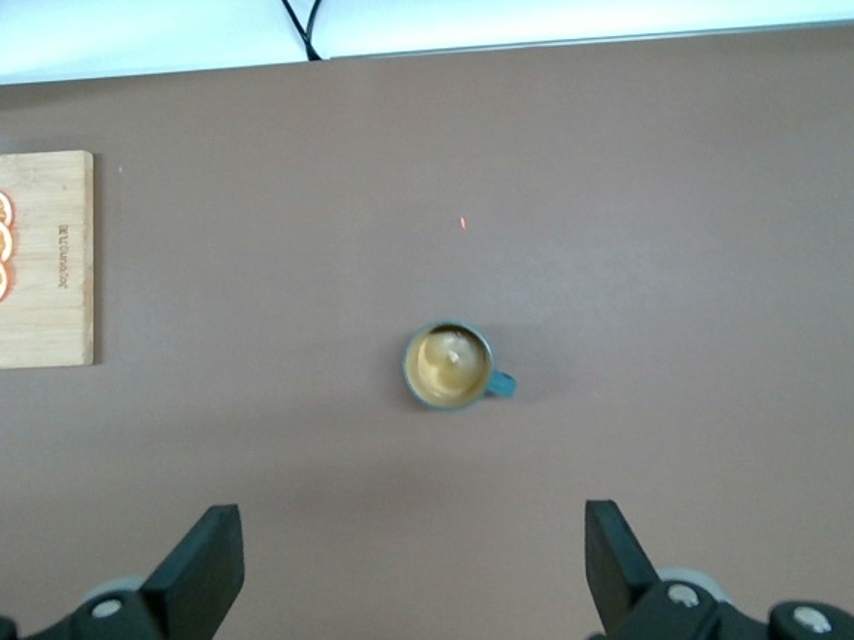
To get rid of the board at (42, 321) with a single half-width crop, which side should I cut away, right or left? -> Left
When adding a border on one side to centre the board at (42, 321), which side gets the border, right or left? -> Left
